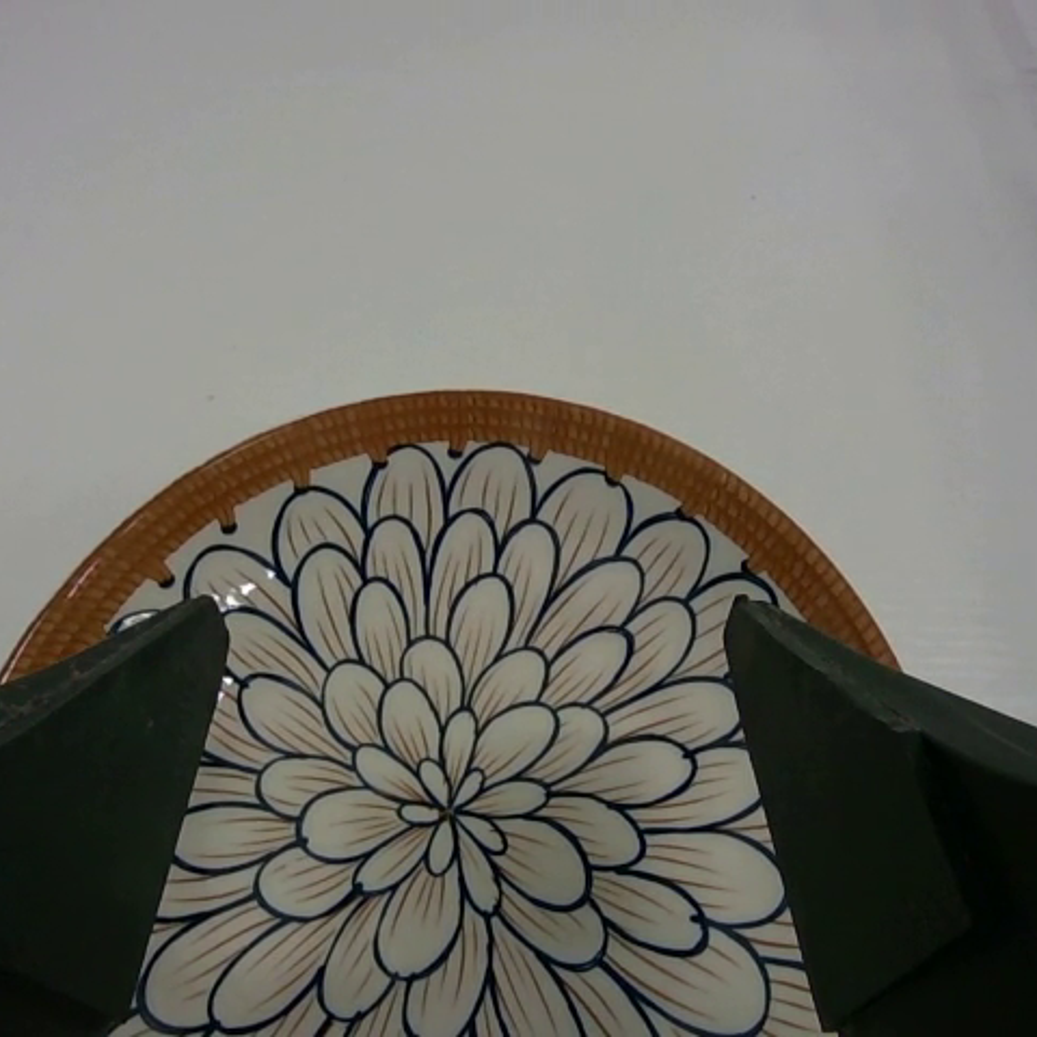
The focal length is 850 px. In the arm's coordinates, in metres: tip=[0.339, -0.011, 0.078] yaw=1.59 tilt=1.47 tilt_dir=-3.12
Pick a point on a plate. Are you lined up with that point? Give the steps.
Plate: at (478, 819)
Where the gripper would land if lowered straight down: (487, 749)
Offset right in the picture ≈ -0.002 m
Offset up in the picture ≈ -0.016 m
Picture right, in the arm's axes = (cos(yaw), sin(yaw)) = (cos(1.59), sin(1.59)) = (-0.019, 1.000)
Picture up, in the arm's axes = (-sin(yaw), cos(yaw)) = (-1.000, -0.019)
Move = offset right × picture right + offset up × picture up = -0.002 × (-0.019, 1.000) + (-0.016) × (-1.000, -0.019) = (0.016, -0.002) m
Goal = tip + move = (0.339, -0.011) + (0.016, -0.002) = (0.355, -0.013) m
Distance to move = √(0.016² + (-0.002)²) = 0.016 m
Lined up (within 0.02 m)? 0.016 < 0.02, so yes
